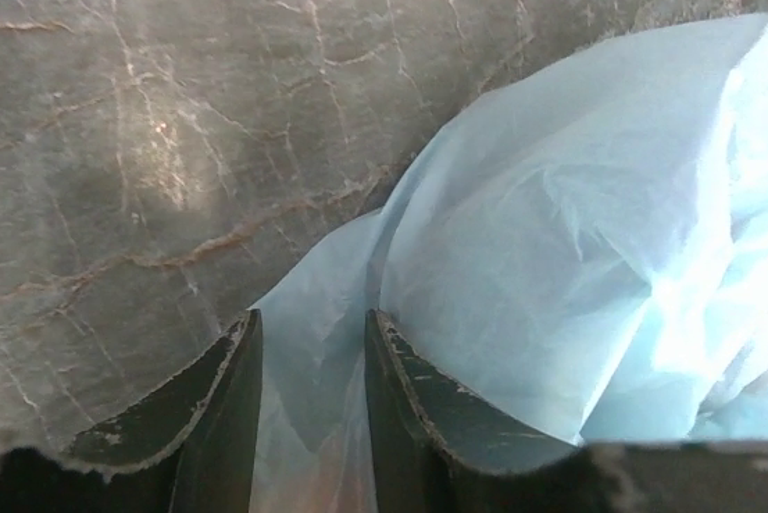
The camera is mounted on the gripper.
Distance from the fingertips to the plastic bag at <624, 252>: 7.2 centimetres.
